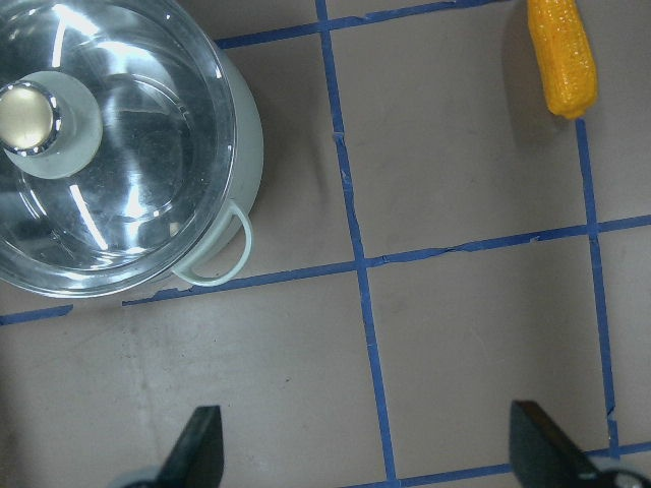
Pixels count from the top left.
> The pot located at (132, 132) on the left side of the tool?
Yes
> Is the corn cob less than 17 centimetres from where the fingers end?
No
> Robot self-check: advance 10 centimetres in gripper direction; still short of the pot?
Yes
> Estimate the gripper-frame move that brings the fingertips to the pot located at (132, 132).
Left 18.0 centimetres, then up 13.1 centimetres, then forward 25.7 centimetres
